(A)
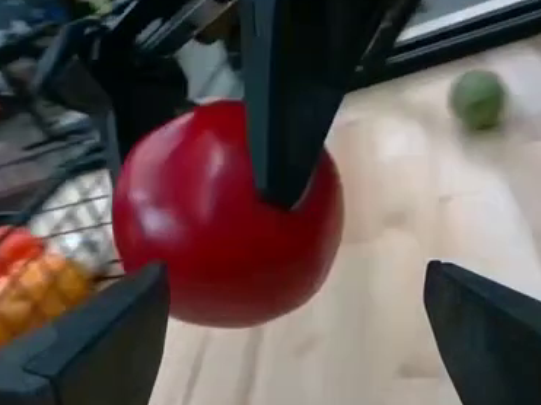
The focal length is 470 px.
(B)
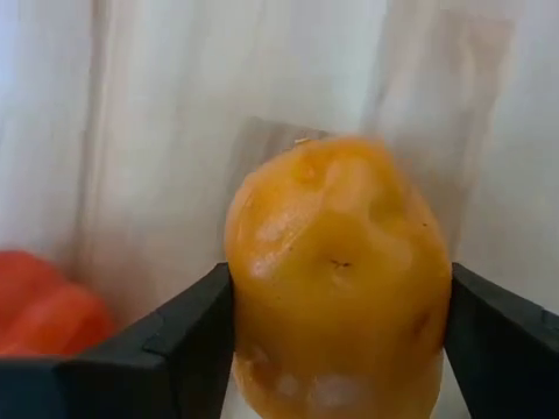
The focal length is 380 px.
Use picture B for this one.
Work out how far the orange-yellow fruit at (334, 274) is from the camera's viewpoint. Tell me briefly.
Maybe 8.2cm.
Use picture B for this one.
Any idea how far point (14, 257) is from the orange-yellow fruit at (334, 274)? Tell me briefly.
Looks like 10.2cm.
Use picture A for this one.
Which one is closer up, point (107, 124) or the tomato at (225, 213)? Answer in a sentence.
The tomato at (225, 213) is in front.
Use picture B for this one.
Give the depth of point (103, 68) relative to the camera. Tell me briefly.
Roughly 14.3cm from the viewpoint.
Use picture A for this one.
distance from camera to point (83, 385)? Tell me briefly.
Estimated at 6.5cm.
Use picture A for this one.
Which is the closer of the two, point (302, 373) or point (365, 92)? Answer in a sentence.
It's point (302, 373).
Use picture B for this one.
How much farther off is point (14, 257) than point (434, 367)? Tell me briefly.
Approximately 2.9cm.
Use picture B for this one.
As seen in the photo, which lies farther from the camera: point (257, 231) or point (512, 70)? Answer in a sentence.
Point (512, 70) is the more distant one.
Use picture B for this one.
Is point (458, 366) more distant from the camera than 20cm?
No.
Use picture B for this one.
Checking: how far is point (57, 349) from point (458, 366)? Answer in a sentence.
The distance is about 10.3cm.
